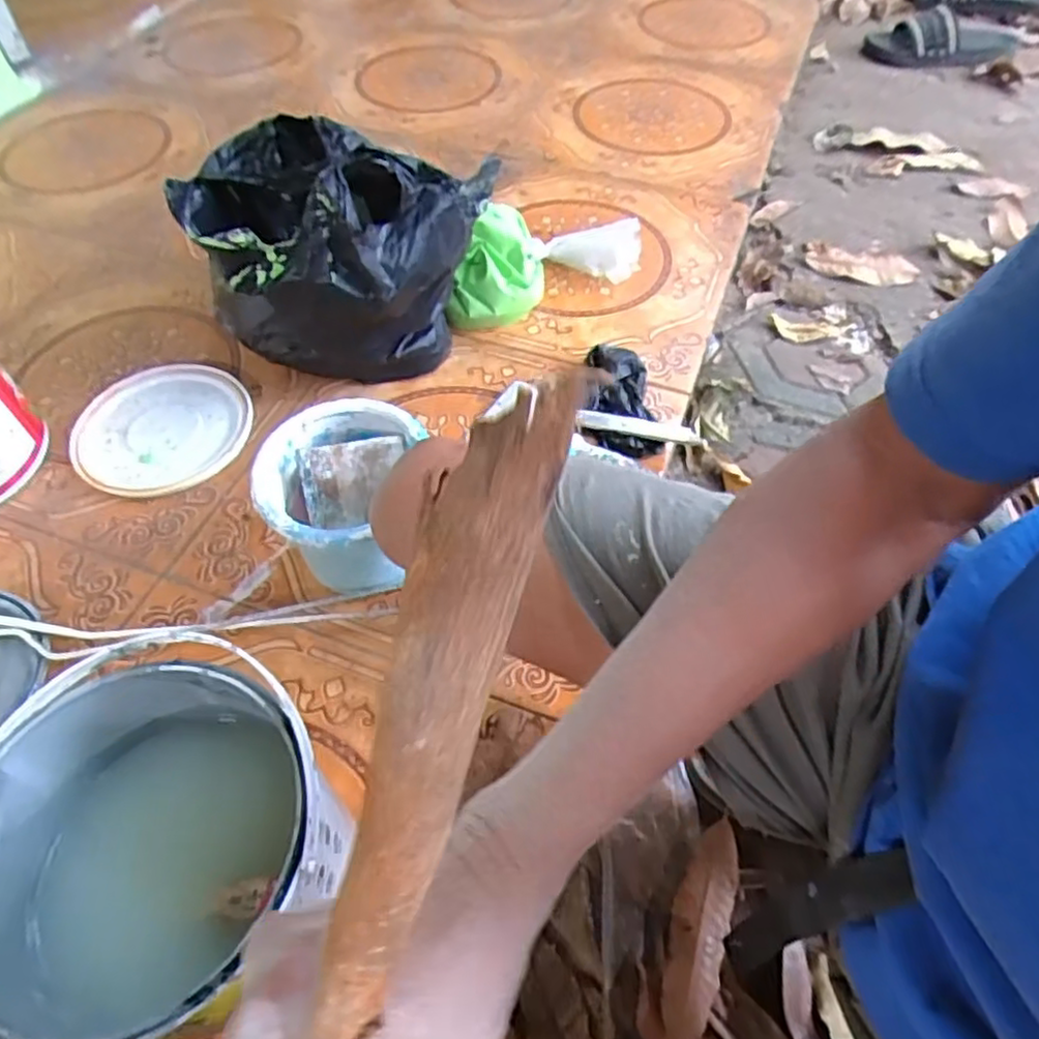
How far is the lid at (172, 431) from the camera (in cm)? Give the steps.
Edge pixels: (69, 461), (251, 400)
True span: about 20.4 cm
Apparent span = sqrt((251 - 69)^2 + (461 - 400)^2) = 192 px
Focal length: about 700 px
Depth = focal length * true span / apparent span = 700 * 20.4 / 192 = 74.4 cm
